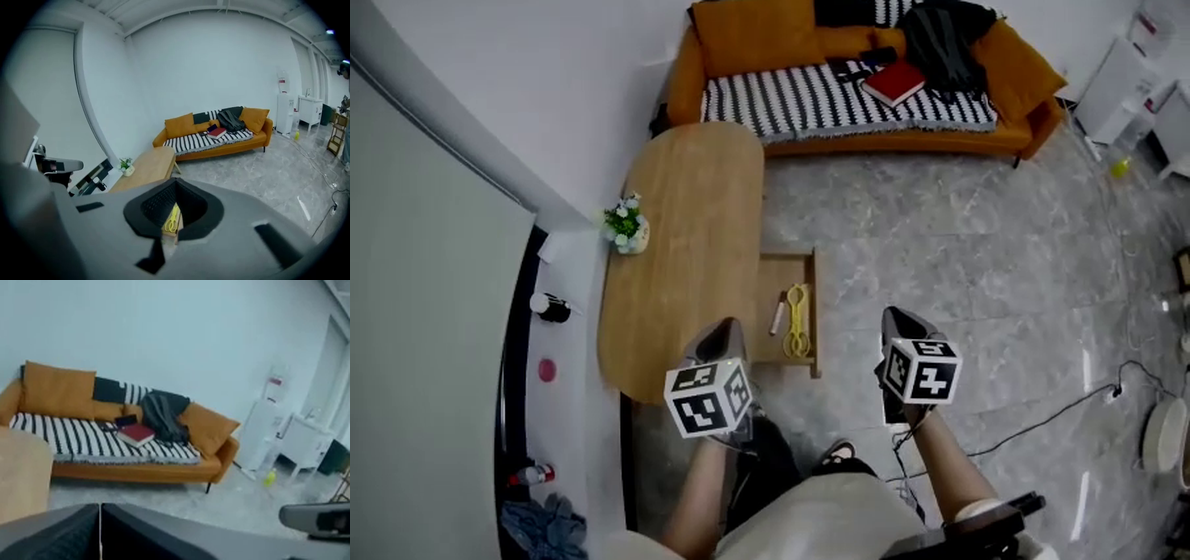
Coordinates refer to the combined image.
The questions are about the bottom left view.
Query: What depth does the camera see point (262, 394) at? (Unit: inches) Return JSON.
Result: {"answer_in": 99.9}
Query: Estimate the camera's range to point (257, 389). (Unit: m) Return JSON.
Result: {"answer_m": 2.482}
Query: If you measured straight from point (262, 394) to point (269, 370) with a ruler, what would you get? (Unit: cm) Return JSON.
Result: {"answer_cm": 29.6}
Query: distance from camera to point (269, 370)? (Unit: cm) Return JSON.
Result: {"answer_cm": 247.1}
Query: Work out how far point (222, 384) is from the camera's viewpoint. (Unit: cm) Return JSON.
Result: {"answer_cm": 216.5}
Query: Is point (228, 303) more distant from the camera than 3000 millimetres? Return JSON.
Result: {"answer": false}
